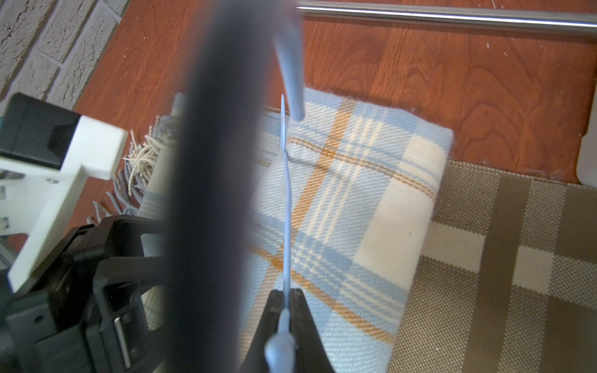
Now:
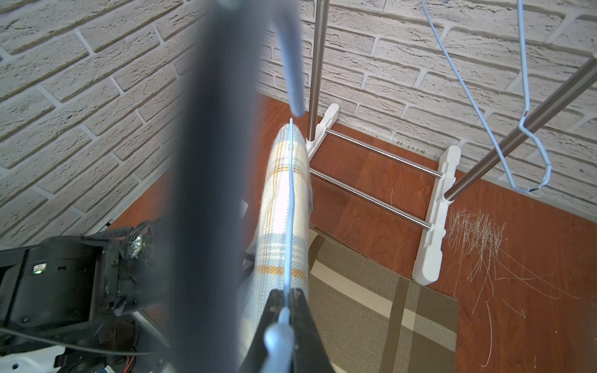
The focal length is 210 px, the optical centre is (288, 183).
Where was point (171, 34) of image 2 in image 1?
out of view
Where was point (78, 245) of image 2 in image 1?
moved
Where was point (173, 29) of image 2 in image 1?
out of view
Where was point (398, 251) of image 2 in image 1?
[529, 125]
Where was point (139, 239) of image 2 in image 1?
moved
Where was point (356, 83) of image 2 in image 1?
out of view
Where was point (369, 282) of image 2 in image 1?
[456, 209]
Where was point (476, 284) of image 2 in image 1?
out of view
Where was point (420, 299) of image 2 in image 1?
out of view
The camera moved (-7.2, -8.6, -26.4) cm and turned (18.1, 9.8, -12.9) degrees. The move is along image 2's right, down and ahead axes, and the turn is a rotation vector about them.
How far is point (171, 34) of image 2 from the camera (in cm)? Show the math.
Same point in image 1: out of view, so can't triangulate
Depth ≈ 56.6 cm
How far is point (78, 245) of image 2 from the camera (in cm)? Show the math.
Same point in image 1: it moved, so can't triangulate
Depth ≈ 20.3 cm
